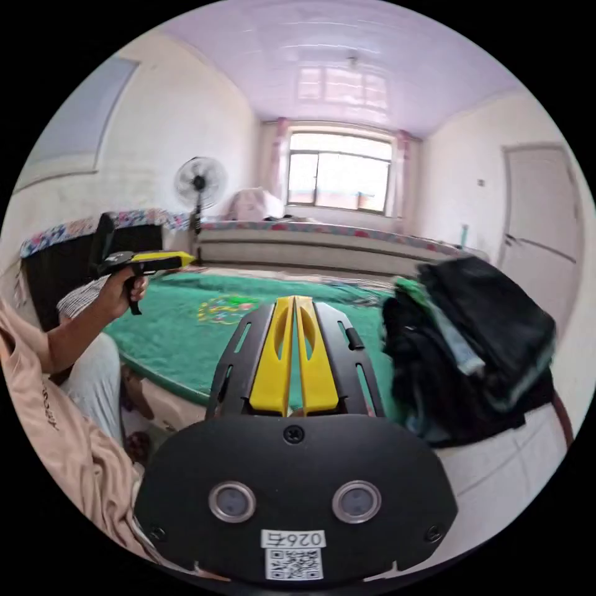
Is the surface at (454, 307) at less than 0.1 meters from the camera? (Y/N) N
Is the surface at (247, 187) at less than 2 meters from the camera? (Y/N) N
Is the surface at (220, 156) at less than 1 meter from the camera? (Y/N) N
Is the surface at (371, 154) at less than 6.9 meters from the camera? (Y/N) Y
Is the surface at (277, 205) at less than 5.9 meters from the camera? (Y/N) Y
Is the surface at (251, 162) at less than 4.2 meters from the camera? (Y/N) Y
Please determine how far apart the surface at (247, 187) and the surface at (277, 205) are. Tell me briefly. approx 0.70 meters
